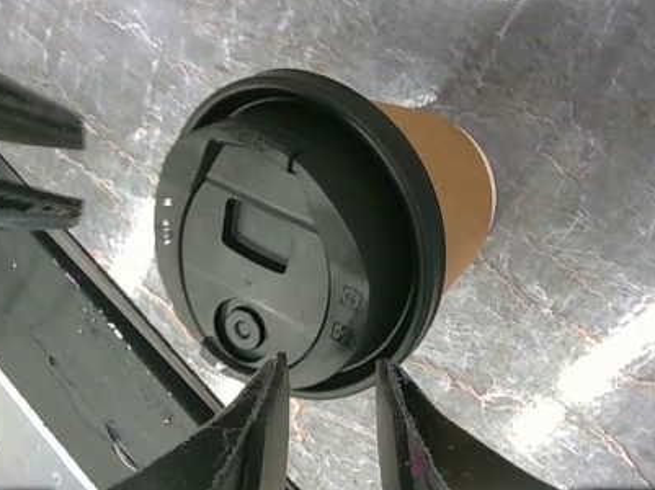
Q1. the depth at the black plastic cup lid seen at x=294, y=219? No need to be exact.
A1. Maybe 0.15 m.

